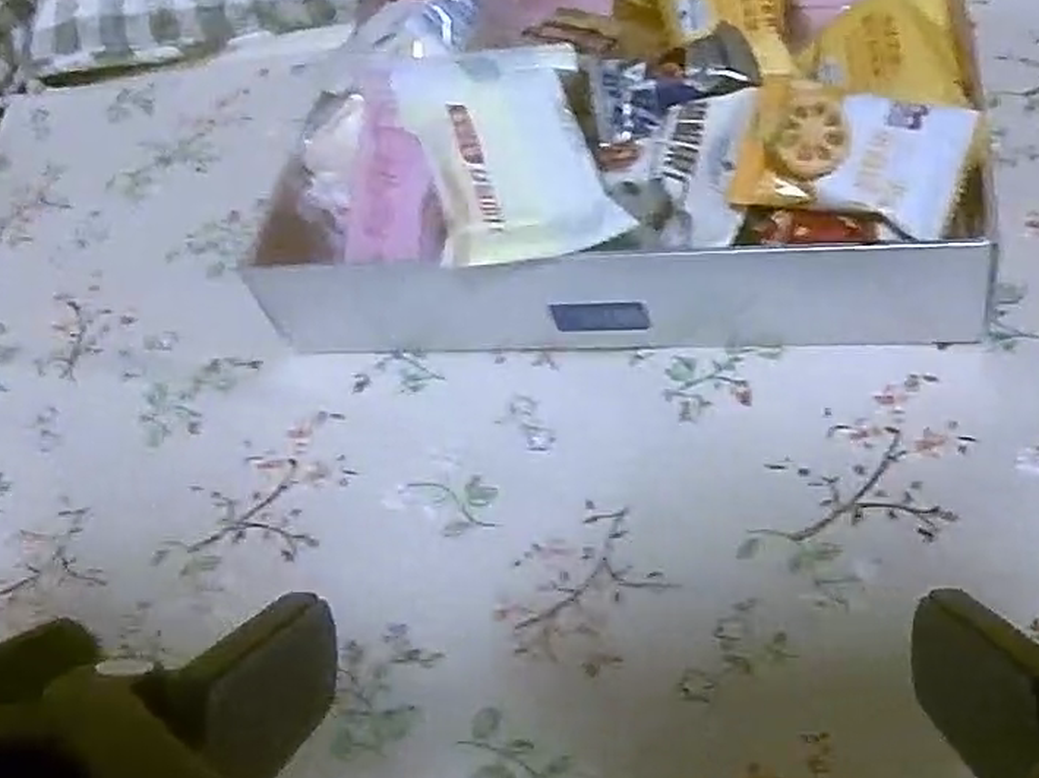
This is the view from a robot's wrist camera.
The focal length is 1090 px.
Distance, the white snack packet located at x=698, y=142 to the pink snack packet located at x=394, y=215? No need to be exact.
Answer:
4 inches.
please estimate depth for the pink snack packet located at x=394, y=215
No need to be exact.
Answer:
14 inches.
